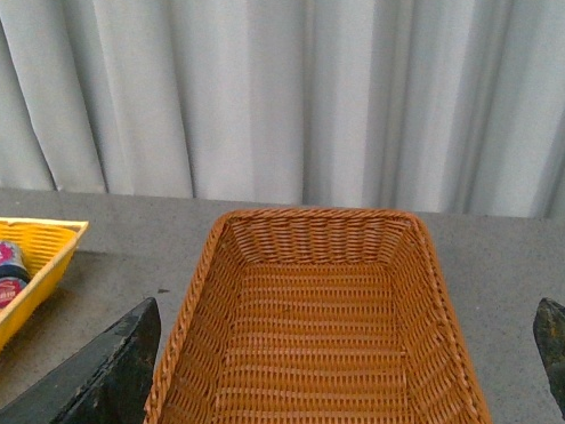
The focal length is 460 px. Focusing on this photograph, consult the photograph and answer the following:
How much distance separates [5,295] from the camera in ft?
1.608

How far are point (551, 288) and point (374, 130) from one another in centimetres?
29.7

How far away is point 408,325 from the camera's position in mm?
449

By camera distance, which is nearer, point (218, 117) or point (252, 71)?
point (252, 71)

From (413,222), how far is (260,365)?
236mm

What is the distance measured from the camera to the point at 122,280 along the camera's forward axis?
560 mm

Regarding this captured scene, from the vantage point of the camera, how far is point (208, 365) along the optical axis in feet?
1.340

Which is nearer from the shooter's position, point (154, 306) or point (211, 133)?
point (154, 306)

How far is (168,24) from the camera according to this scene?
1.924ft

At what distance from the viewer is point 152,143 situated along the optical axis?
66.6 centimetres

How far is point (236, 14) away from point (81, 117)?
284 mm

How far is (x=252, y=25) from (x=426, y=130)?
0.277 metres

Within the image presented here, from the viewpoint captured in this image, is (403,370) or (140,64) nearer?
(403,370)

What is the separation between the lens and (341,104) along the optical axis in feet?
2.001

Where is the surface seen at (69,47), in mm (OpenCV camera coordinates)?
(-290, -224, 625)

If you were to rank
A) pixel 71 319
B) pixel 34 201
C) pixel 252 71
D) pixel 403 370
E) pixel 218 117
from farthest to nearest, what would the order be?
pixel 34 201 > pixel 218 117 > pixel 252 71 > pixel 71 319 > pixel 403 370

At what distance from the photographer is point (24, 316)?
1.553 ft

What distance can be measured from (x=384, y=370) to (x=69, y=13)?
0.587 meters

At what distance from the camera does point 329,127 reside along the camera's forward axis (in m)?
0.639

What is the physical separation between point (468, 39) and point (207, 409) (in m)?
0.506

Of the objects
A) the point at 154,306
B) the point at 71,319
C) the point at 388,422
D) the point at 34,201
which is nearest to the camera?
the point at 154,306

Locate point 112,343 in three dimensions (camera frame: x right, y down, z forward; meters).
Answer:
(-0.030, 0.023, 0.082)

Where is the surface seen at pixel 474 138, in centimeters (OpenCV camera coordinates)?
(27.5, -10.5, 63.9)
